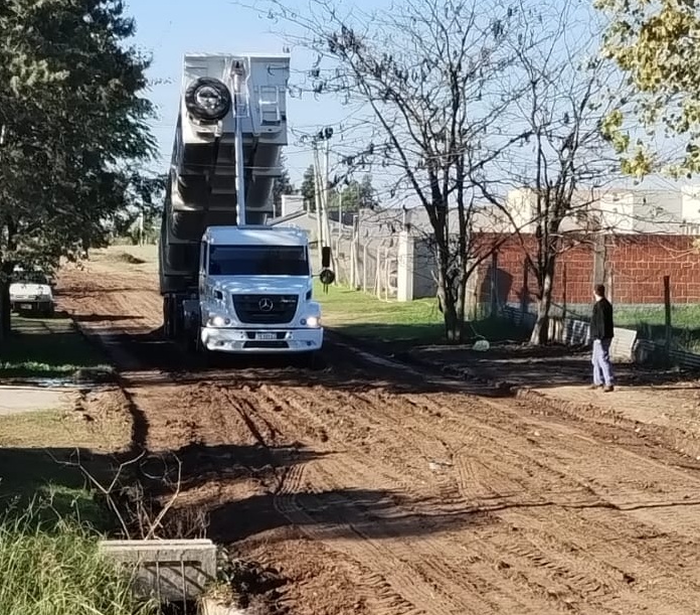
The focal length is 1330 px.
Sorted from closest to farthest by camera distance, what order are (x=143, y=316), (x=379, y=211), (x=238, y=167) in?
(x=238, y=167), (x=379, y=211), (x=143, y=316)

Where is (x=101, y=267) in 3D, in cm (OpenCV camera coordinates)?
(-1488, -240, 7939)

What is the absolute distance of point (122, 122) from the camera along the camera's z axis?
31459 millimetres

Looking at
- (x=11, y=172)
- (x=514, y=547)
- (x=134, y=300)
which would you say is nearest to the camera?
(x=514, y=547)

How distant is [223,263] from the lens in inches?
1030

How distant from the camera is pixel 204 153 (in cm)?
2624

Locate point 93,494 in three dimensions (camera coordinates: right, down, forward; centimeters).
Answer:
(-237, 173, 1224)

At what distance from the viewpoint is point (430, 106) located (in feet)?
100.0

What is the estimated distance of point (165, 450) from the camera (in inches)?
627

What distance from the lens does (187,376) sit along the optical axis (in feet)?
82.4

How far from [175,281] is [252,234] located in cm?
581

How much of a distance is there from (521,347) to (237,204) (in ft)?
23.8

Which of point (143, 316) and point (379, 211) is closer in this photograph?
point (379, 211)

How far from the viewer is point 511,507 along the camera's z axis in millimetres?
12346

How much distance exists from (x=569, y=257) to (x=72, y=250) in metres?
15.4

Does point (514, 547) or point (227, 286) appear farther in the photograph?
point (227, 286)

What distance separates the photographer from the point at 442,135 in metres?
30.6

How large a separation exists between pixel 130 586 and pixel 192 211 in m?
19.9

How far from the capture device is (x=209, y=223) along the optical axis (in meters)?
28.8

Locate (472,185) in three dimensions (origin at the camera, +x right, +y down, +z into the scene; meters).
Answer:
(2.82, -2.81, 30.60)

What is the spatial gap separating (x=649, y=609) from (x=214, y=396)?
13487 millimetres

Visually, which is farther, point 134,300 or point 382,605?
point 134,300

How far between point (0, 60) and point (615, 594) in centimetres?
1507
